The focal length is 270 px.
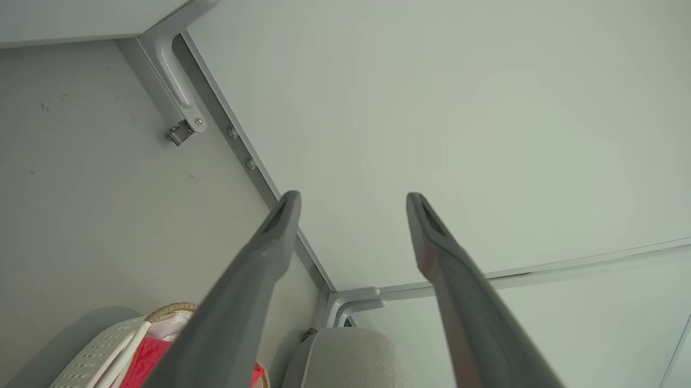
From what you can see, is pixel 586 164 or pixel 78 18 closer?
pixel 78 18

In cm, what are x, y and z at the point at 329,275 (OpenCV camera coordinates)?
(-5.3, 29.6, 87.1)

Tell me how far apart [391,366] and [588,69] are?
70.8cm

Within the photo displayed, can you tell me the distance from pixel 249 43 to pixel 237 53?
34 millimetres

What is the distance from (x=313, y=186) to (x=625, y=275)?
2.948 ft

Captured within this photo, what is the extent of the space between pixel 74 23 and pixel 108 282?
34.3 cm

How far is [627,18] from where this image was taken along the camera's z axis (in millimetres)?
396

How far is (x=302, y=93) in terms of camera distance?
56.8 centimetres

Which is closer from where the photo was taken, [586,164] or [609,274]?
[586,164]

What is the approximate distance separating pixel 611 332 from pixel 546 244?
0.485 metres

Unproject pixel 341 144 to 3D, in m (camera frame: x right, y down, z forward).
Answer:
(-0.009, -0.097, 0.621)

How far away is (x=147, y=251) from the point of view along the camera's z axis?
0.429 m

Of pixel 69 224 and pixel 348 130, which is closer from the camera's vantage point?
pixel 69 224

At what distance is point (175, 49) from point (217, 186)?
1.000ft

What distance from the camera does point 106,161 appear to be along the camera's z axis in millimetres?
397

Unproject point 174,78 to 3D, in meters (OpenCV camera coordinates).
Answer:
(-0.307, -0.193, 0.464)

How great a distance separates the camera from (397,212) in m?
0.704

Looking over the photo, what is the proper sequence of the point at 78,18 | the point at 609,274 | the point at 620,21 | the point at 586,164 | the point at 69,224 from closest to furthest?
the point at 78,18
the point at 69,224
the point at 620,21
the point at 586,164
the point at 609,274

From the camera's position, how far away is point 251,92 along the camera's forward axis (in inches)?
22.91

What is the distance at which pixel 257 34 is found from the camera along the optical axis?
0.514 meters

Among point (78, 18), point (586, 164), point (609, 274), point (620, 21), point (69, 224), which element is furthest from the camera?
point (609, 274)

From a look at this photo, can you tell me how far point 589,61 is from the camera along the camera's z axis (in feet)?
1.453

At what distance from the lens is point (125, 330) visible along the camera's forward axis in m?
0.292
